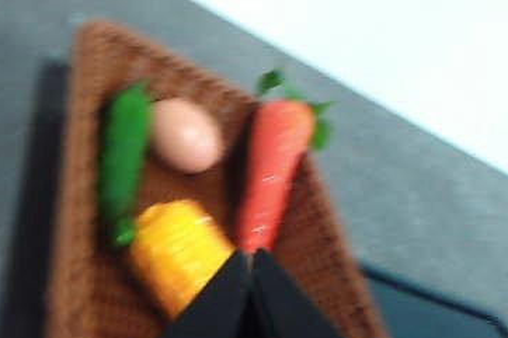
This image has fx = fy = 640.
The basket seen at (79, 239) and the green vegetable seen at (124, 154), which one is more close to the robot fingers?
Answer: The basket.
I want to know the distance between the gripper fingertips and the corn seen at (174, 253). Measure in mm. Roughly is fine.
Answer: 207 mm.
